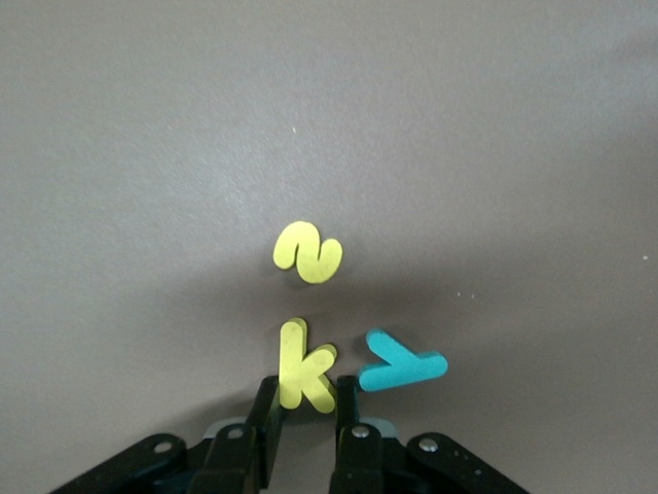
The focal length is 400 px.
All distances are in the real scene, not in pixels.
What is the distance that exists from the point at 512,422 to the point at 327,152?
0.135 m

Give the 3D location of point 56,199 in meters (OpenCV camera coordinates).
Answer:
(-0.105, -0.020, 0.151)

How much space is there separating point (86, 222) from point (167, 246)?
32 millimetres

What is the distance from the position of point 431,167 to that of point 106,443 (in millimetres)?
168

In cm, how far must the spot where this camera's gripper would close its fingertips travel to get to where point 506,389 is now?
8.3

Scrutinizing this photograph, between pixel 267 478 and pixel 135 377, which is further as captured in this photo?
pixel 135 377

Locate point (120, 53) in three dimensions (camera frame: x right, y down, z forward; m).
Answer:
(-0.080, -0.075, 0.150)

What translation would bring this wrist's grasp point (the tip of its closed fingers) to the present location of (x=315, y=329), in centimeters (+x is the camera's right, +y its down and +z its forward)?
(0.4, -3.1, -0.6)

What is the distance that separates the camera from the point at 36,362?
153mm

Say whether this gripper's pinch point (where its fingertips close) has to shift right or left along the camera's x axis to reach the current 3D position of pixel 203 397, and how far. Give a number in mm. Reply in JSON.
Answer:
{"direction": "left", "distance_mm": 41}

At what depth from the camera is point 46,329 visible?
15.2 centimetres

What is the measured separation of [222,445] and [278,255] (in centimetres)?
6.6

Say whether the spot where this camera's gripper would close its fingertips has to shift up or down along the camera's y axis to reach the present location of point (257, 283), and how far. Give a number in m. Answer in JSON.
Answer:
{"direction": "up", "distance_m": 0.050}

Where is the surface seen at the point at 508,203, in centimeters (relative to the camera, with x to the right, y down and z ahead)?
(7.2, -2.0, 16.2)

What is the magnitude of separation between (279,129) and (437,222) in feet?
0.239

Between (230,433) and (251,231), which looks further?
(251,231)

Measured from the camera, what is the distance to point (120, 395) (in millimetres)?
155

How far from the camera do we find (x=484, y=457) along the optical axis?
6.50 inches

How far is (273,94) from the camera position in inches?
6.07

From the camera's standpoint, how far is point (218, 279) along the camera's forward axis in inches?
6.12

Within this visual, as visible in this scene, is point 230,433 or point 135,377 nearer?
point 230,433

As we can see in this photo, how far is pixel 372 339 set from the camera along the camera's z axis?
0.155m

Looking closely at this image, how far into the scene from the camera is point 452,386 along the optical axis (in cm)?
16.3

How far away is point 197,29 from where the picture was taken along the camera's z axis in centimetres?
15.1

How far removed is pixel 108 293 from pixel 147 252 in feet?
0.072
